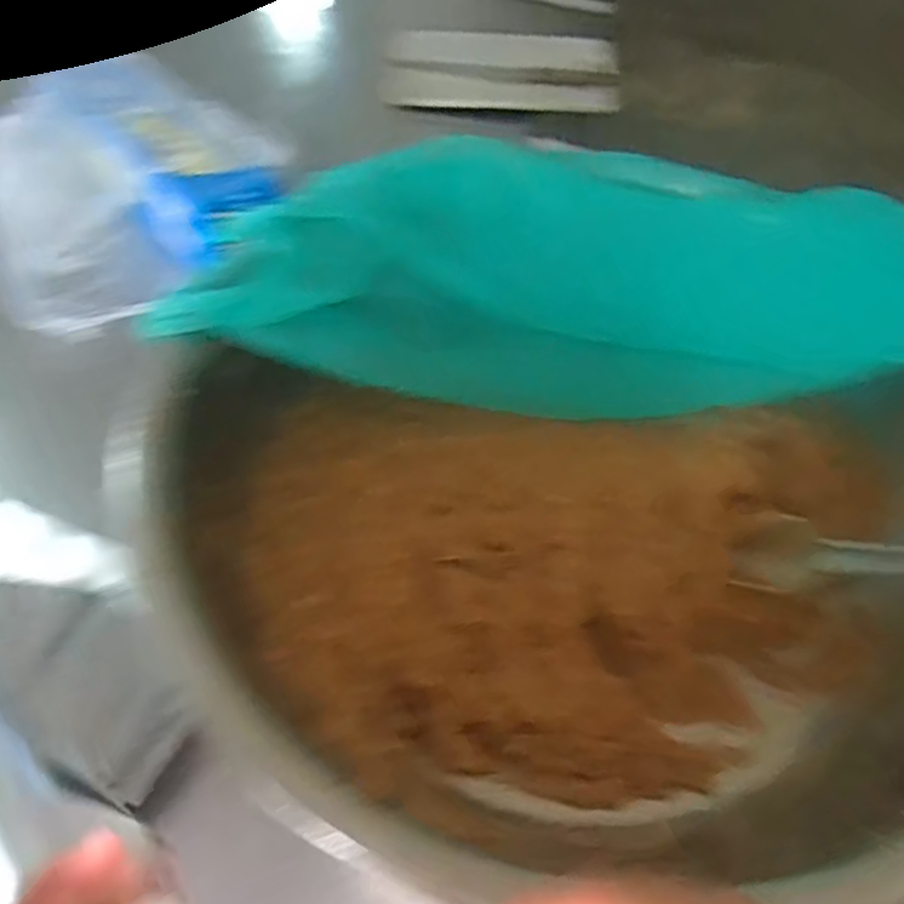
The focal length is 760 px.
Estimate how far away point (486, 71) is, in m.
1.256
